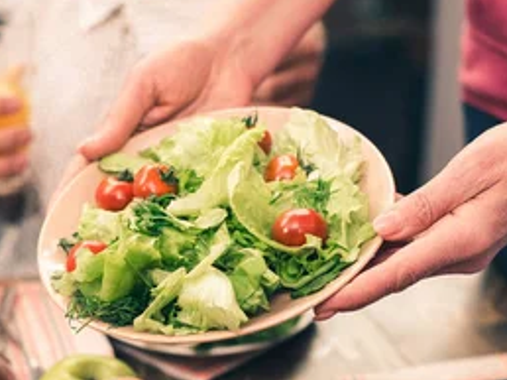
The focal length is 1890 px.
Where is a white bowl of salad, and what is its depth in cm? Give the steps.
Pixel: (215, 225)
Opposite edges: (42, 276), (392, 178)
Apparent size = √((392 − 42)² + (276 − 178)²) = 363 px
Real size ≈ 25.6 cm
Depth = focal length × real size ÷ apparent size = 1890 × 25.6 ÷ 363 = 133.3 cm
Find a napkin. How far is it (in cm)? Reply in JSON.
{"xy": [458, 377], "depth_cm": 152.3}
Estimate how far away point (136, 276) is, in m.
1.298
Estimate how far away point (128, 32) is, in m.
1.910
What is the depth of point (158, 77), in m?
1.513
